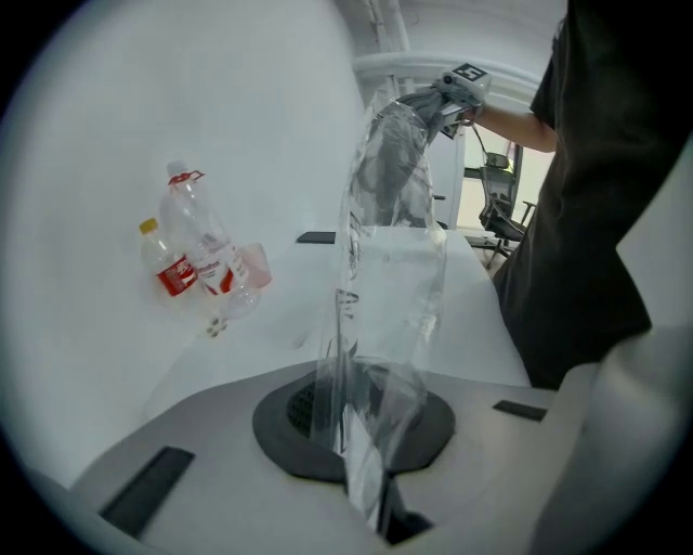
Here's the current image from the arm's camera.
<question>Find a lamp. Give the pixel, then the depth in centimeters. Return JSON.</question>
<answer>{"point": null, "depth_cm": null}</answer>
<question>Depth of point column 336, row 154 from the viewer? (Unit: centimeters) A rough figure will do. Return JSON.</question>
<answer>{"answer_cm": 80}</answer>
